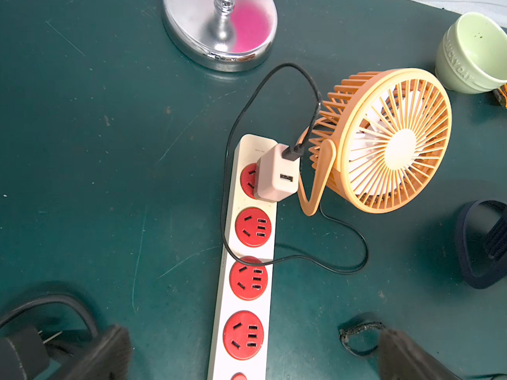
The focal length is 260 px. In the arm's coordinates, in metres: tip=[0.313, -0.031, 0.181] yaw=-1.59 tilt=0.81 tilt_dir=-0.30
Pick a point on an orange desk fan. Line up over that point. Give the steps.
Orange desk fan: pixel (381, 130)
Going straight down, the gripper lands at: (206, 304)
Gap right in the image ≈ 0.136 m
Gap up in the image ≈ 0.138 m
Image right, in the arm's axes = (cos(yaw), sin(yaw)) = (cos(-1.59), sin(-1.59)) = (-0.019, -1.000)
Image up, in the arm's axes = (-sin(yaw), cos(yaw)) = (1.000, -0.019)
Move = gap right * image right + gap up * image up = 0.136 * (-0.019, -1.000) + 0.138 * (1.000, -0.019) = (0.135, -0.139) m
New position = tip + move = (0.313, -0.031) + (0.135, -0.139) = (0.448, -0.170) m
Length of the move = sqrt(0.135^2 + (-0.139)^2) = 0.194 m
Lined up already (within 0.02 m)? 0.194 >= 0.02, so no
